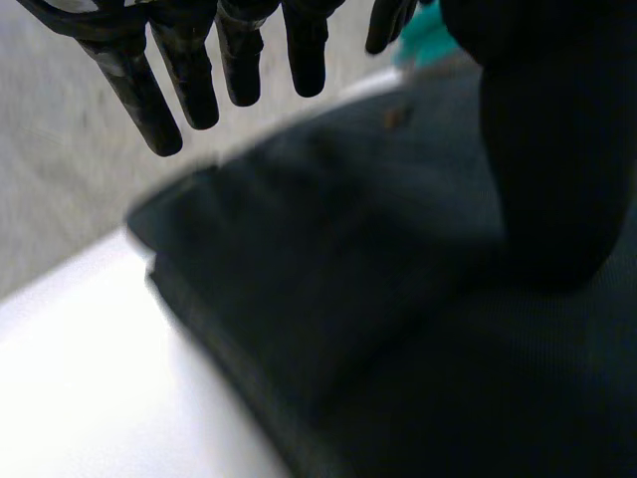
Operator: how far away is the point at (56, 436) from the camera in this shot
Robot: around 7.9 in
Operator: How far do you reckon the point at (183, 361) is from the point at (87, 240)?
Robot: around 16.9 in
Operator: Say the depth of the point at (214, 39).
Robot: around 24.7 in
